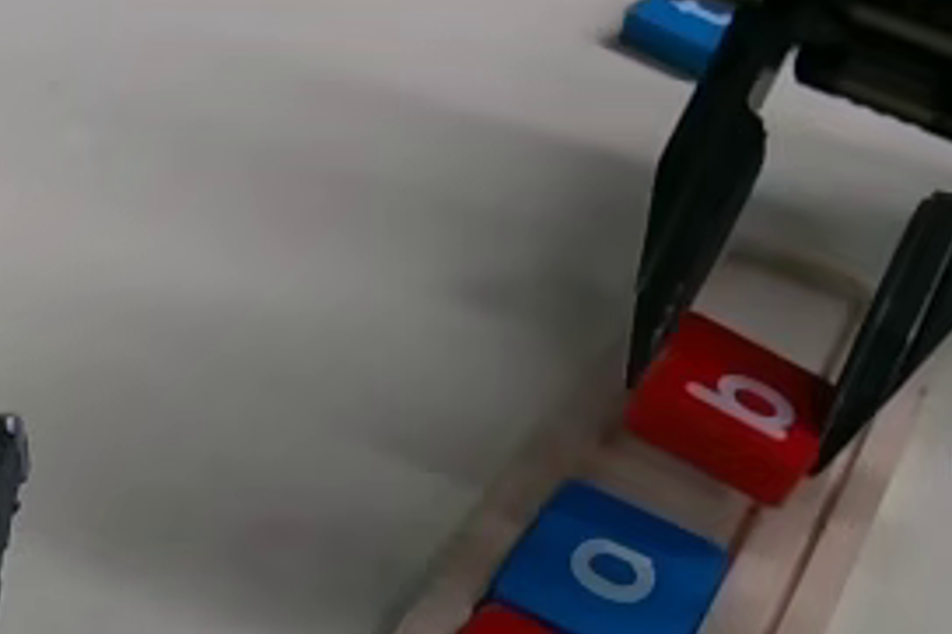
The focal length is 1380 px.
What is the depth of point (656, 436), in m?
0.24
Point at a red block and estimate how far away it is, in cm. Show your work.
Location: (726, 404)
Edges: (652, 366), (816, 454)
Span in pixels = sqrt((816 - 652)^2 + (454 - 366)^2) = 186 px
Real span: about 3.1 cm
Distance from the camera = focal length * real span / span in pixels = 1380 * 3.1 / 186 = 23.0 cm
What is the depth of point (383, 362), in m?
0.27
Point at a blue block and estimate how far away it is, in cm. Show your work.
Location: (600, 569)
Edges: (527, 533), (697, 622)
Span in pixels = sqrt((697 - 527)^2 + (622 - 533)^2) = 192 px
Real span: about 3.1 cm
Distance from the camera = focal length * real span / span in pixels = 1380 * 3.1 / 192 = 22.3 cm
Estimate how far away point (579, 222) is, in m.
0.31
